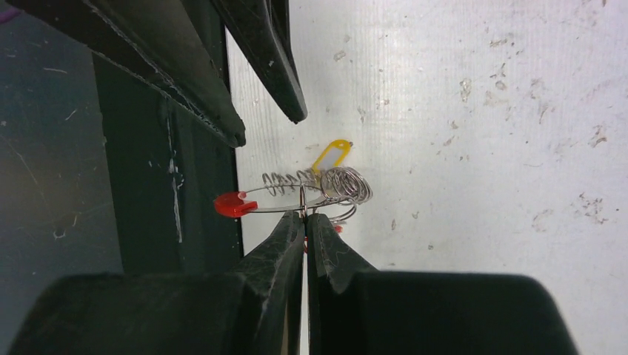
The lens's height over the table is 32.0 centimetres.
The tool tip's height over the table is 17.5 centimetres.
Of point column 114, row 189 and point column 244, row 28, point column 244, row 28 is higher.
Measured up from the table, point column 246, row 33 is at 22.1 centimetres.
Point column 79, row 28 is 23.6 centimetres above the table.
